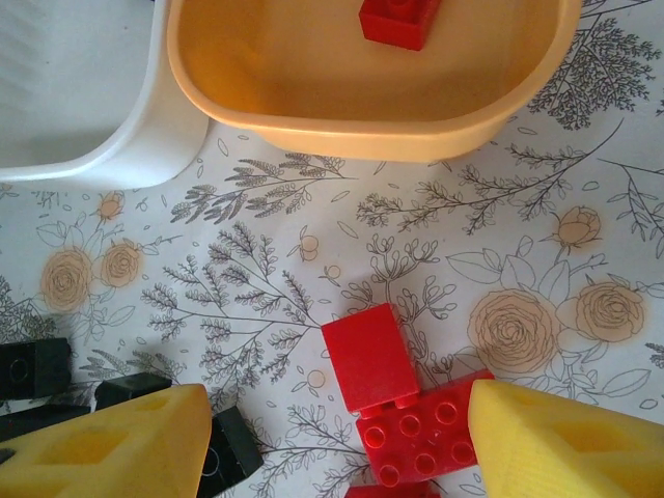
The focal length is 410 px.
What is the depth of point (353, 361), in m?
0.171
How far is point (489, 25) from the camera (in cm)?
20.4
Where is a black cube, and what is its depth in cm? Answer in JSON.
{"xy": [233, 446], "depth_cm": 18.7}
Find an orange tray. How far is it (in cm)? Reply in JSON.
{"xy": [374, 93], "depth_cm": 21.4}
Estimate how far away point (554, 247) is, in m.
0.186
